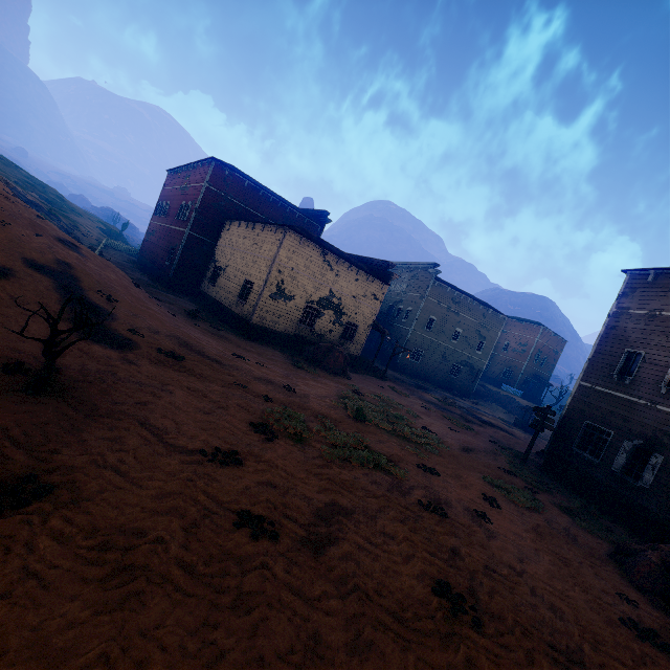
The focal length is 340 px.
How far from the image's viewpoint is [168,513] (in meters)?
4.73

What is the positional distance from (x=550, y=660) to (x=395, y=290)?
40.4 meters

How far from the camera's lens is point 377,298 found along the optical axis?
85.9ft

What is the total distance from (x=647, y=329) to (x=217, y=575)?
19.4 meters

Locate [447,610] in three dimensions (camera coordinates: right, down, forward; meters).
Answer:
(1.69, 4.14, 5.03)

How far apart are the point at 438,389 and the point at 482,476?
85.1 ft

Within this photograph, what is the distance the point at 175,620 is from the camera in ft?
11.1

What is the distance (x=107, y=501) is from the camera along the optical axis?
4484 millimetres

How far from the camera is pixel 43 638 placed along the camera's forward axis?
2.87 metres

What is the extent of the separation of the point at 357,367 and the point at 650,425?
16.7 meters

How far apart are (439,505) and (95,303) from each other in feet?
41.8

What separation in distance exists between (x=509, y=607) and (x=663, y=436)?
40.9ft

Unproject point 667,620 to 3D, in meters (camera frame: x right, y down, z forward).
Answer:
(7.36, 6.31, 7.41)

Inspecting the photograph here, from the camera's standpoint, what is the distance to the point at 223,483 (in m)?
5.85

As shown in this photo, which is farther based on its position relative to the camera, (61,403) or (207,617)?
(61,403)

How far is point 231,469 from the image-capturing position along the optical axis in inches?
251

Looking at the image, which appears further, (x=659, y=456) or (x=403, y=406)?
(x=403, y=406)

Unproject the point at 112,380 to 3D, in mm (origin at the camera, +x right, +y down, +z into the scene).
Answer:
(-5224, 1069, 7867)

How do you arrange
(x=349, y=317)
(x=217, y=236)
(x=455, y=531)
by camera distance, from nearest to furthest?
(x=455, y=531) → (x=349, y=317) → (x=217, y=236)

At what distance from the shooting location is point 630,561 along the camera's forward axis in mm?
9141

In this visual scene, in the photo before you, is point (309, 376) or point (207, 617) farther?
point (309, 376)

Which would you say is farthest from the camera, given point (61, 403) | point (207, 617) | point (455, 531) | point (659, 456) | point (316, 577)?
point (659, 456)

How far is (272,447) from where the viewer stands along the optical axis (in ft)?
26.0
